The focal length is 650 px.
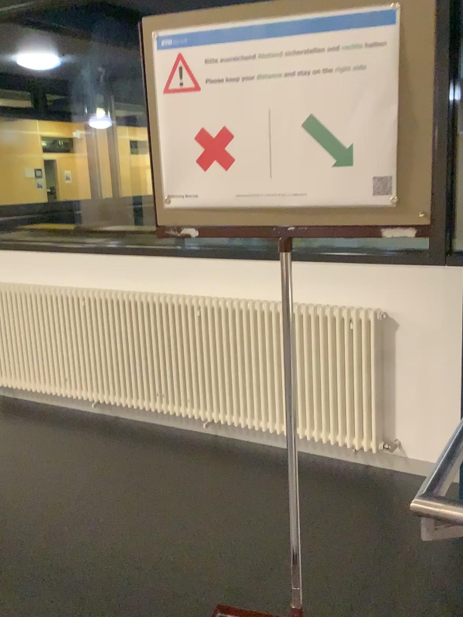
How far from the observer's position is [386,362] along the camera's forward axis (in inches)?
129

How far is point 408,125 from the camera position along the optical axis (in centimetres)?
100

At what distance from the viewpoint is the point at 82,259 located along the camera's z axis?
4.19 metres

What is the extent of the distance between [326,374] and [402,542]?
0.96m

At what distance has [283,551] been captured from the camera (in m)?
2.66

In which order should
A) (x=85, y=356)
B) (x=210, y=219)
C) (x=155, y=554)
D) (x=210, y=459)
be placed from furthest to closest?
(x=85, y=356)
(x=210, y=459)
(x=155, y=554)
(x=210, y=219)

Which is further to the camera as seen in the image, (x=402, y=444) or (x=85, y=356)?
(x=85, y=356)

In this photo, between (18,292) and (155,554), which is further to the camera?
(18,292)

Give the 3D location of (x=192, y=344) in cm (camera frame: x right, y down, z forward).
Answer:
(-23, 21, 377)

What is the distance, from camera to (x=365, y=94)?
101 centimetres

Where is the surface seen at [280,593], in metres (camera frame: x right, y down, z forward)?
(0.18, 1.06, 2.41)

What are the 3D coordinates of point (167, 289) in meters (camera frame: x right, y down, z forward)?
(-0.37, -0.11, 3.80)

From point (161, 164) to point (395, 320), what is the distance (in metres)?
2.27

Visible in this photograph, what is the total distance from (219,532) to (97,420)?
160cm

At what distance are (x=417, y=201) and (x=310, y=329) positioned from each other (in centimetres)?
234

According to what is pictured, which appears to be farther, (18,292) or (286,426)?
(18,292)

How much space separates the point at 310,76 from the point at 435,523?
79 cm

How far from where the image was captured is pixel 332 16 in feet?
3.30

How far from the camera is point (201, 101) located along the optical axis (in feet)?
3.64

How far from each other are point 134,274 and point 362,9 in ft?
10.2

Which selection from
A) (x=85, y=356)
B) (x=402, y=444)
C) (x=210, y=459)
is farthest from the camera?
(x=85, y=356)

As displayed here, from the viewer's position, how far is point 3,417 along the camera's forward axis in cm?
431

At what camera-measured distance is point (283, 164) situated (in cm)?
108
